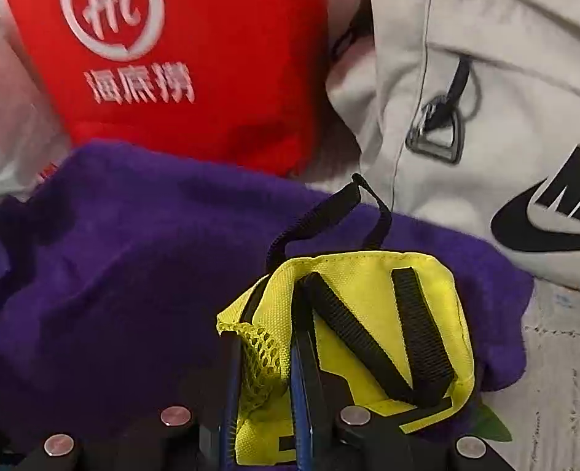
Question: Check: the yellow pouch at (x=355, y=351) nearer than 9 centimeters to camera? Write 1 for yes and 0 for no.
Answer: 0

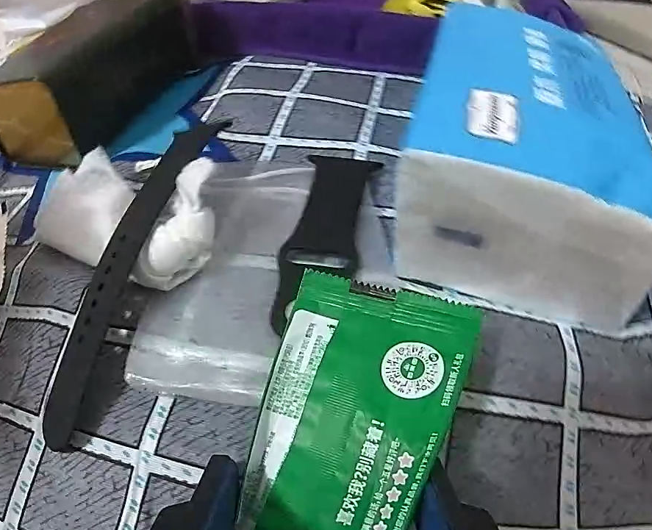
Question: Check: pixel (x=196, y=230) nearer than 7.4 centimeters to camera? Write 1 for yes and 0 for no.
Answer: 0

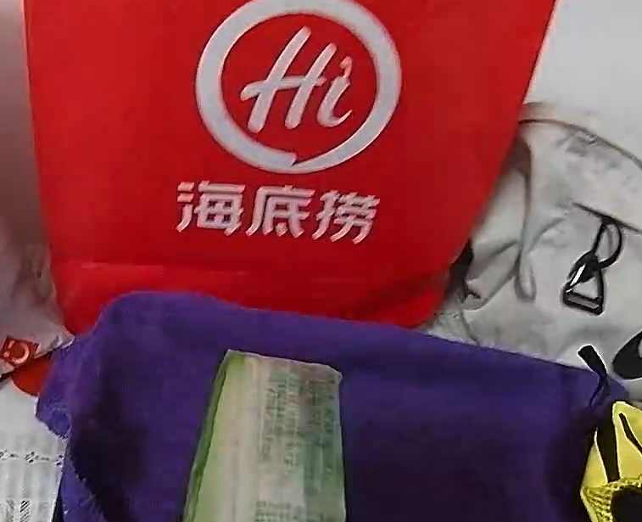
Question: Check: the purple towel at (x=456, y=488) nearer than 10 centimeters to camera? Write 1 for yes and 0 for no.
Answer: 0

